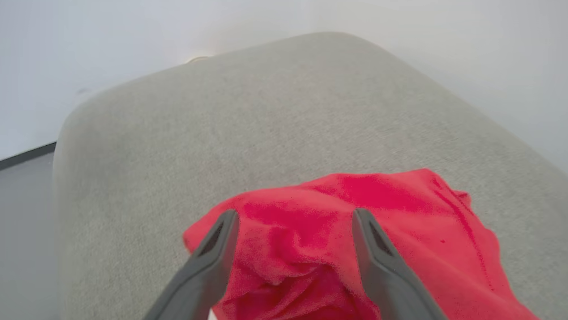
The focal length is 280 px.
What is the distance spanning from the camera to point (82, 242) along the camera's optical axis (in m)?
0.268

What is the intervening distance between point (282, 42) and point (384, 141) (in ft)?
0.915

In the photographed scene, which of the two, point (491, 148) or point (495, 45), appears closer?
point (491, 148)

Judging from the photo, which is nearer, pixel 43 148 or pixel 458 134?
pixel 458 134

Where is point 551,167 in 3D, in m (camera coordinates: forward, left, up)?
(0.283, -0.286, -0.008)

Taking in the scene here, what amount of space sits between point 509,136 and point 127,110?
483 mm

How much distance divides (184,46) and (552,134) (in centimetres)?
88.0

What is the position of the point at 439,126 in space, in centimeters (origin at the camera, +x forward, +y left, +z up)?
(32.0, -18.0, 3.9)

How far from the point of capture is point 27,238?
27.36 inches

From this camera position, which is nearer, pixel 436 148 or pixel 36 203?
pixel 436 148

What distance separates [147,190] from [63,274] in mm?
106

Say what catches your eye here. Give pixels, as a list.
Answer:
- garment (436, 249)

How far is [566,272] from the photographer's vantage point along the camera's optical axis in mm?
200

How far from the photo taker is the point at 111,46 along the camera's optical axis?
75.9 cm

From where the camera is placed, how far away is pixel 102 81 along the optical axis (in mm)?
813

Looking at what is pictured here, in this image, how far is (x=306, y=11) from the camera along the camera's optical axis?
0.908 meters

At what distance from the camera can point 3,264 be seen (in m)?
0.647

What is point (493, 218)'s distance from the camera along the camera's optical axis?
0.234 meters
